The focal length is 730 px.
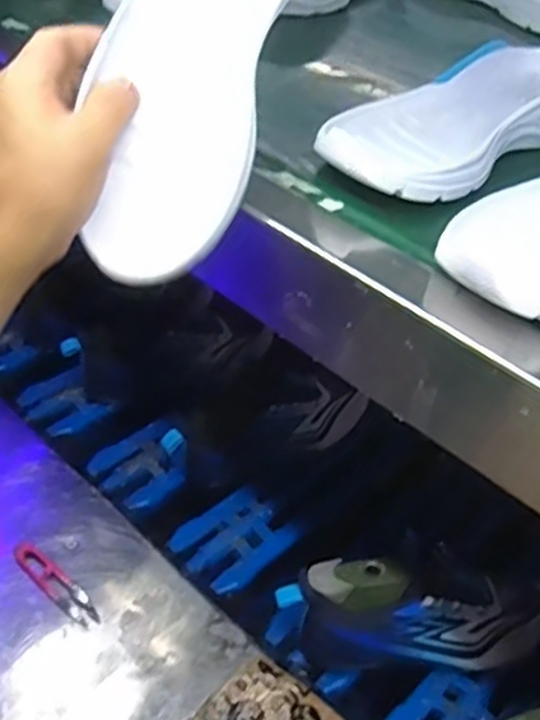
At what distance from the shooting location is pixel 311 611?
0.628m

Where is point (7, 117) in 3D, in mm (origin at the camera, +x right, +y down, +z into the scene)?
(-131, -120, 378)

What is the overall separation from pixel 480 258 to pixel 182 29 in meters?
0.212

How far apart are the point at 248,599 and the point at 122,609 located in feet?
0.421

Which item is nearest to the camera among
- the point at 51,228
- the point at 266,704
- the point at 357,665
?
the point at 51,228

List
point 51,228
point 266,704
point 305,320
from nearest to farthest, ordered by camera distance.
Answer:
point 51,228, point 305,320, point 266,704

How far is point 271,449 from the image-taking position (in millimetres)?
808

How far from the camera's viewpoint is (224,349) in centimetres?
91.4

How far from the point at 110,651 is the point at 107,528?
13.1 centimetres

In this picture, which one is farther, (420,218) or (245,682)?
(245,682)

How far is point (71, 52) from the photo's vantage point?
1.381 feet

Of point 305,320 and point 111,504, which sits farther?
point 111,504

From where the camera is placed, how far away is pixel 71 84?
421 millimetres

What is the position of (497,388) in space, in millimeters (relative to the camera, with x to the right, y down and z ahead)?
(117, 14, 370)

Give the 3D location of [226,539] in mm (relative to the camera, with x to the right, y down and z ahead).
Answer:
(-45, 186, 746)

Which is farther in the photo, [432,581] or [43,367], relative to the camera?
[43,367]

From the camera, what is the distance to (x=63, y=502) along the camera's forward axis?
728mm

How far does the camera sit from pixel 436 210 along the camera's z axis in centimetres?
45.6

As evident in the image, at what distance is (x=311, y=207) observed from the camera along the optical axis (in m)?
0.482

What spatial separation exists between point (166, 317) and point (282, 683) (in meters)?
0.472

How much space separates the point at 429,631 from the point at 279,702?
0.147 m

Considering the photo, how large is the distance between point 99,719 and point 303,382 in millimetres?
402

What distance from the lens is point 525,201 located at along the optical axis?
1.443ft
